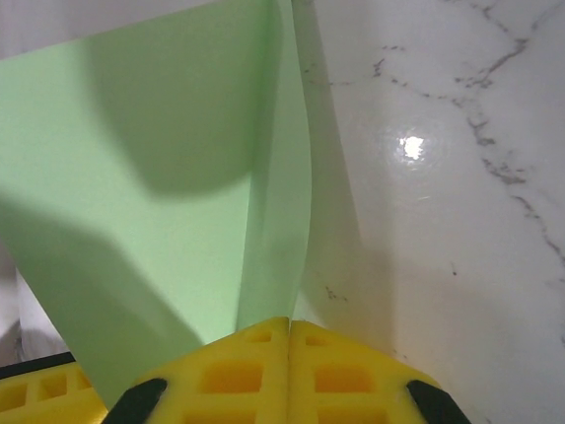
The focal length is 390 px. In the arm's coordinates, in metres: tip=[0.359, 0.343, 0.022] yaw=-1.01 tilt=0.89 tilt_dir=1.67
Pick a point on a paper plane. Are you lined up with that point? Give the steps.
Paper plane: pixel (149, 207)
Where the gripper would land if lowered vertically: (312, 330)
Gap right in the image ≈ -0.032 m
Gap up in the image ≈ 0.031 m
Image right, in the arm's axes = (cos(yaw), sin(yaw)) = (cos(-1.01), sin(-1.01)) = (0.532, -0.847)
Image up, in the arm's axes = (-sin(yaw), cos(yaw)) = (0.847, 0.532)
Move = gap right × image right + gap up × image up = -0.032 × (0.532, -0.847) + 0.031 × (0.847, 0.532) = (0.009, 0.044) m
New position = tip + move = (0.359, 0.343) + (0.009, 0.044) = (0.368, 0.387) m
Length of the move = √(0.009² + 0.044²) = 0.045 m
Lined up (within 0.02 m)? 0.045 ≥ 0.02, so no
